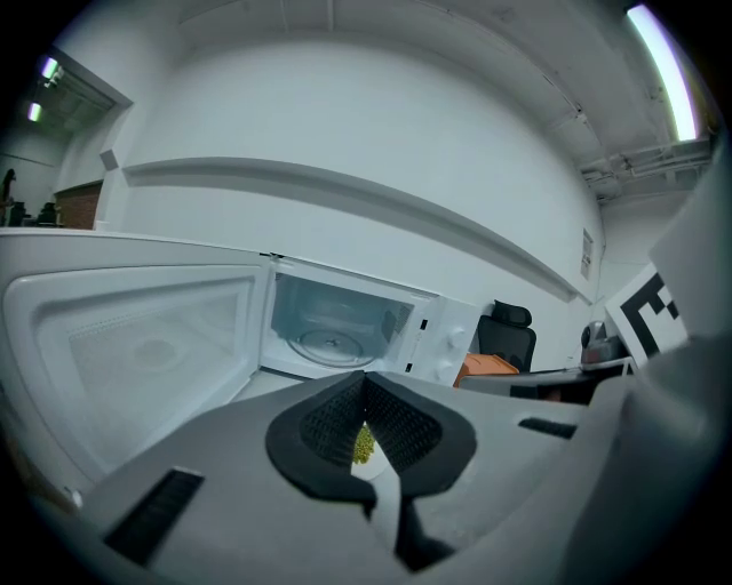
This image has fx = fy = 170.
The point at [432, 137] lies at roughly 0.82 meters from the camera.
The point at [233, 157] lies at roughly 0.70 meters from the camera.
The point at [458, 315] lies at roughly 0.32 meters from the camera.
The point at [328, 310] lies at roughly 0.59 meters from the camera.
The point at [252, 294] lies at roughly 0.25 meters from the camera.
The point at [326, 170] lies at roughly 0.80 meters from the camera.
